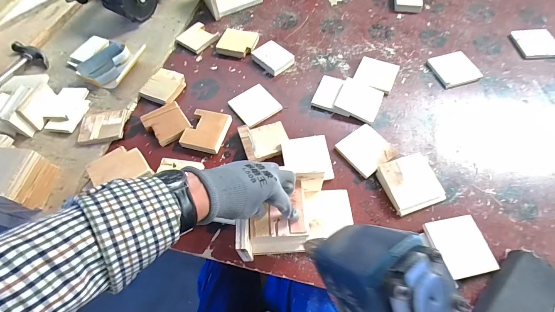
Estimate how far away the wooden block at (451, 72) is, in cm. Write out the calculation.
Edge pixels: (427, 60), (483, 76)
Real span ≈ 14.1 cm
Span in pixels = √((483 − 427)² + (76 − 60)²) = 58 px
Focal length ≈ 270 px
Distance = focal length × real span ÷ span in pixels = 270 × 14.1 ÷ 58 = 65.6 cm
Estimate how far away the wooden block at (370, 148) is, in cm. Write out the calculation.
Edge pixels: (342, 138), (375, 171)
Real span ≈ 9.6 cm
Span in pixels = √((375 − 342)² + (171 − 138)²) = 47 px
Distance = focal length × real span ÷ span in pixels = 270 × 9.6 ÷ 47 = 55.1 cm
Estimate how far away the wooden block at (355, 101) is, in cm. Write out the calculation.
Edge pixels: (338, 93), (378, 110)
Real span ≈ 9.9 cm
Span in pixels = √((378 − 338)² + (110 − 93)²) = 43 px
Distance = focal length × real span ÷ span in pixels = 270 × 9.9 ÷ 43 = 62.2 cm
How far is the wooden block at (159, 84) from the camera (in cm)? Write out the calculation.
Edge pixels: (177, 71), (152, 101)
Real span ≈ 9.5 cm
Span in pixels = √((177 − 152)² + (101 − 71)²) = 39 px
Distance = focal length × real span ÷ span in pixels = 270 × 9.5 ÷ 39 = 65.8 cm
